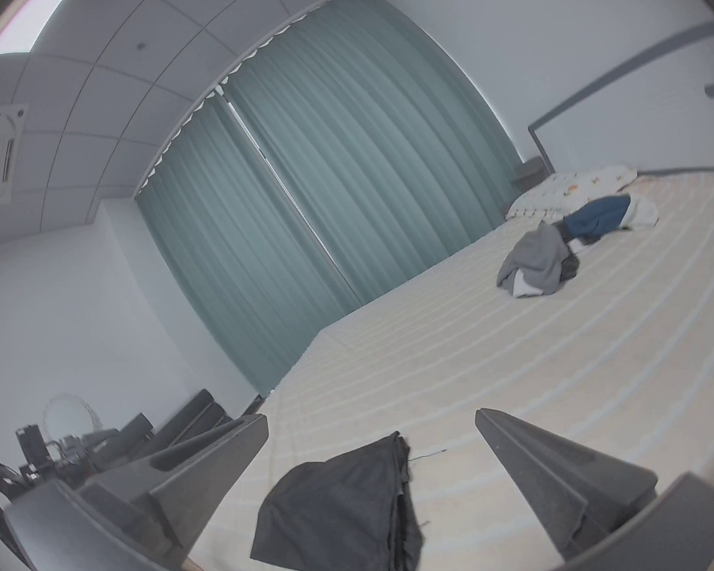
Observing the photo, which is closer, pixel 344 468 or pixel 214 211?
pixel 344 468

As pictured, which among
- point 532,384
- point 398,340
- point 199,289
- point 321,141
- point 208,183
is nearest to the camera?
point 532,384

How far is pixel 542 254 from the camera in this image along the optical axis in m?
0.463

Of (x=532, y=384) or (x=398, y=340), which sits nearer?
(x=532, y=384)

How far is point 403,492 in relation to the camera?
250mm

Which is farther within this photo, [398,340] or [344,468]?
[398,340]

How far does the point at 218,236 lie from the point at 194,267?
1.558 ft

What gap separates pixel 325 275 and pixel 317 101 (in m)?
1.412

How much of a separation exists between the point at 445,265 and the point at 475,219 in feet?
2.038

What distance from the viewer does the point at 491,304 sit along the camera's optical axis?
583mm

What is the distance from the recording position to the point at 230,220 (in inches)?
73.95

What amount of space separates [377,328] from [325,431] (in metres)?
0.538

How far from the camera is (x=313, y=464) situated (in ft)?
1.301

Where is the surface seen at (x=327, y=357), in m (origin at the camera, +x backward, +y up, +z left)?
(-1.047, -0.338, 0.143)

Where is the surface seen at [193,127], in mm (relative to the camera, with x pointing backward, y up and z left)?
(-1724, 1581, 1621)

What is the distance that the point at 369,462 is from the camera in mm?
332

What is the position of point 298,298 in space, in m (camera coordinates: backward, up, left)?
(-1.945, -0.110, 0.509)

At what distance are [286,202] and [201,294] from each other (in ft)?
4.419

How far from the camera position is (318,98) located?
1.514 m

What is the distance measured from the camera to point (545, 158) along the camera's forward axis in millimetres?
1101

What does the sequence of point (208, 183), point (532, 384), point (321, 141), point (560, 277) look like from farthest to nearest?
point (208, 183)
point (321, 141)
point (560, 277)
point (532, 384)

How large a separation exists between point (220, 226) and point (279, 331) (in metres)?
1.125

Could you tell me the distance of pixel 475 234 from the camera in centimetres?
157.8
